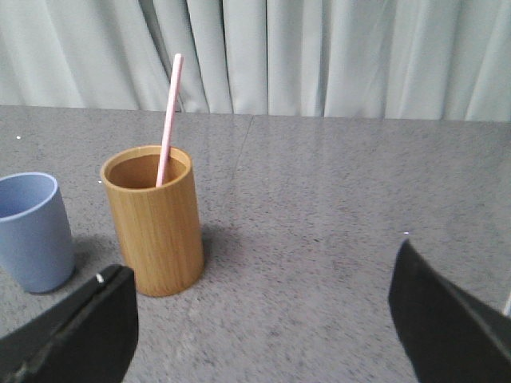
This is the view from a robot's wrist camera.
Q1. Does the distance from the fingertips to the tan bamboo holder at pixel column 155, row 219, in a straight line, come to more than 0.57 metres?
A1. No.

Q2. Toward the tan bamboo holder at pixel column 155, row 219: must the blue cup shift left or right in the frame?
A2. Right.

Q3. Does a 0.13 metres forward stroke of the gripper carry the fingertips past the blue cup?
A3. No.

